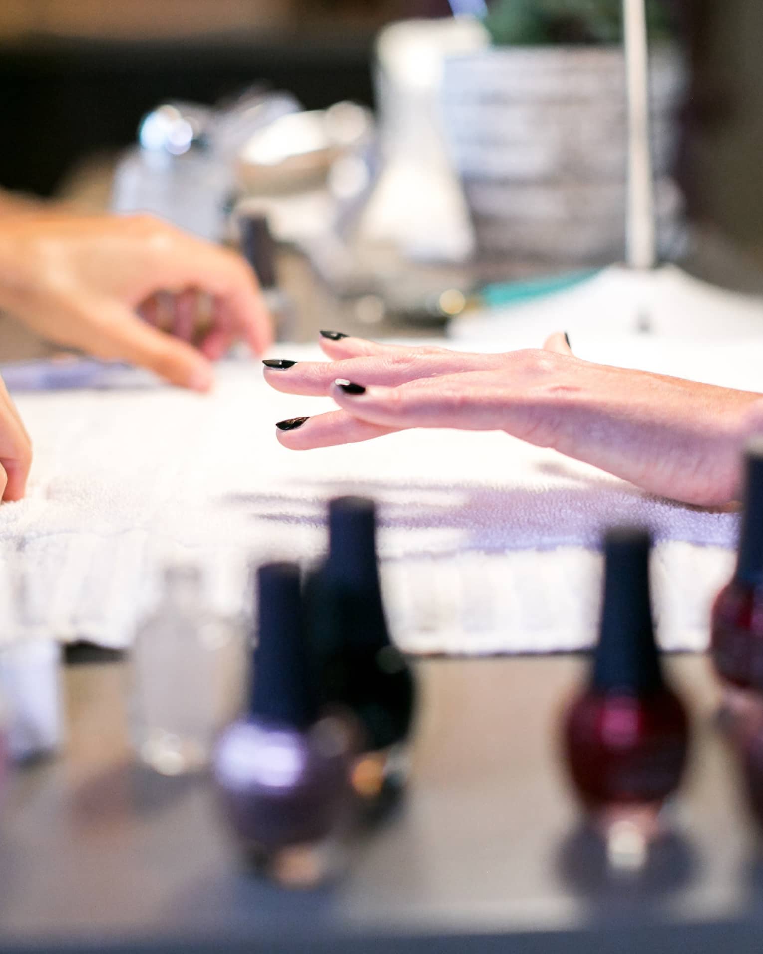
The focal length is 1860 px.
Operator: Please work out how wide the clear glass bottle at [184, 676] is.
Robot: 0.033 m
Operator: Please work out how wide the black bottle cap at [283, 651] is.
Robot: 0.013 m
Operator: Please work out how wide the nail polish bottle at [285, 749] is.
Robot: 0.034 m
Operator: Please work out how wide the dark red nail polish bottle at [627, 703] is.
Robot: 0.028 m
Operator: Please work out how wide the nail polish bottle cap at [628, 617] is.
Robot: 0.013 m
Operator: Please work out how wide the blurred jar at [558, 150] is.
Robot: 0.168 m
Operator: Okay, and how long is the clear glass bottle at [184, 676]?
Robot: 0.060 m
